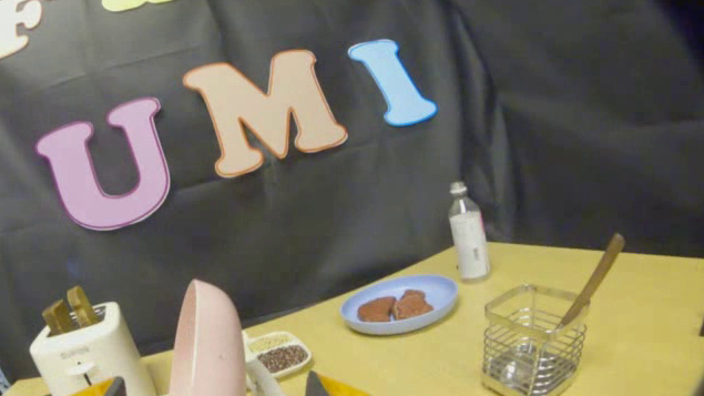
In terms of distance to the camera, between pixel (126, 315) and pixel (54, 371) the larger belongs to pixel (126, 315).
Looking at pixel (476, 343) and pixel (68, 127), the camera sits closer to pixel (476, 343).
The straight-line distance between pixel (71, 302) and pixel (54, 371) is 13.6 cm.
The 3D distance between pixel (251, 302) and pixel (476, 343) comes to 56.2 cm.
